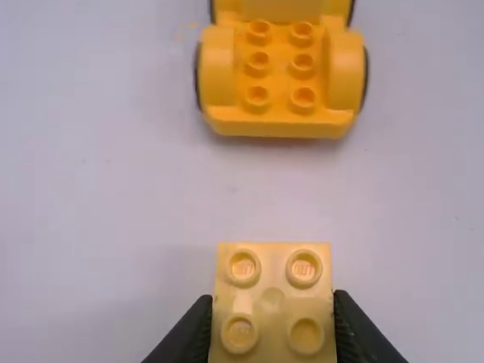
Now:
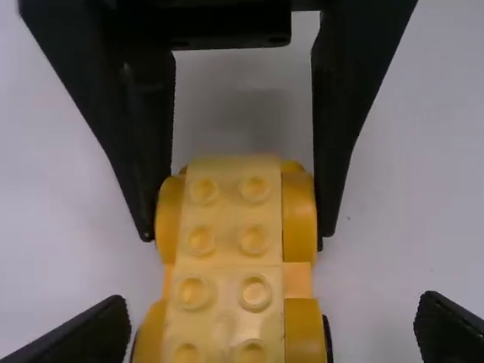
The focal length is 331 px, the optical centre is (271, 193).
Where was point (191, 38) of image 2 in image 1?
moved
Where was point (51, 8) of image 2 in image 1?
out of view
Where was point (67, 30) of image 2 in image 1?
out of view
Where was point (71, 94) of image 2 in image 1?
out of view
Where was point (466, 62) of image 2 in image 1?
out of view
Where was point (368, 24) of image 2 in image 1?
out of view
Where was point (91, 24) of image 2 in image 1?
out of view
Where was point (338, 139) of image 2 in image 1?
out of view
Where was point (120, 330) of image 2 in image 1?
on the gripper
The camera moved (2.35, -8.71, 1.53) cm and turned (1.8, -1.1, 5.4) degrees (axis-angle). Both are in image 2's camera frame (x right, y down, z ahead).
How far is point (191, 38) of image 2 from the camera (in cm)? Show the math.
In image 1: it moved, so can't triangulate
Estimated depth ≈ 11.3 cm
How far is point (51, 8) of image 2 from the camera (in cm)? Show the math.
In image 1: out of view, so can't triangulate
Estimated depth ≈ 8.0 cm
